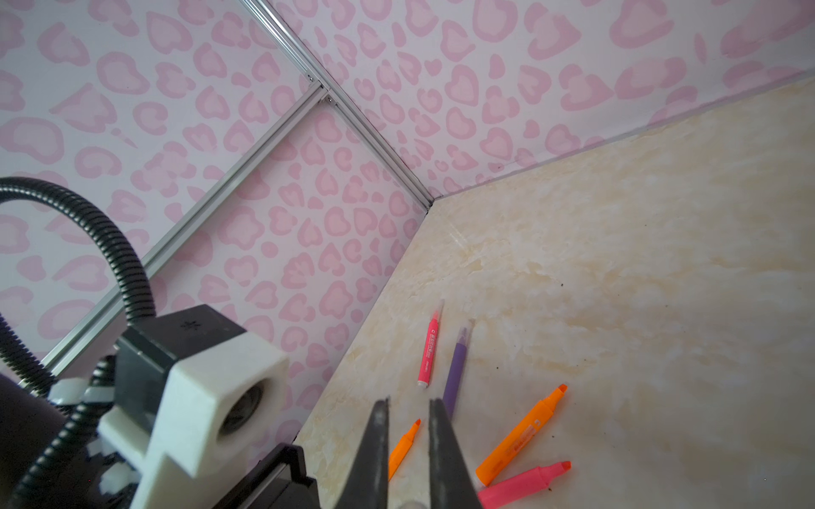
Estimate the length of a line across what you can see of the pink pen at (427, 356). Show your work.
Real span ≈ 12.8 cm
Endpoints: (422, 386), (437, 307)
Span in pixels = √((437 − 422)² + (386 − 307)²) = 80 px
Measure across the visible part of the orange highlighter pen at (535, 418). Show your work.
Real span ≈ 11.9 cm
Endpoints: (480, 480), (566, 385)
Span in pixels = √((566 − 480)² + (480 − 385)²) = 128 px
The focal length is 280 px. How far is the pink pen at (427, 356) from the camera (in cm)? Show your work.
Depth = focal length × real span ÷ span in pixels = 280 × 12.8 ÷ 80 = 44.8 cm
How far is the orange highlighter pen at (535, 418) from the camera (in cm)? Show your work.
Depth = focal length × real span ÷ span in pixels = 280 × 11.9 ÷ 128 = 26.0 cm
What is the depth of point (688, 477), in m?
0.194
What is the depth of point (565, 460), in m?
0.247
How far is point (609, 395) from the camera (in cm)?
25.3
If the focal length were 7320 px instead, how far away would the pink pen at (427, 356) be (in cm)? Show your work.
Depth = focal length × real span ÷ span in pixels = 7320 × 12.8 ÷ 80 = 1171.2 cm
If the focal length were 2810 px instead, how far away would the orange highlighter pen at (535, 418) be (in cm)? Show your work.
Depth = focal length × real span ÷ span in pixels = 2810 × 11.9 ÷ 128 = 261.2 cm
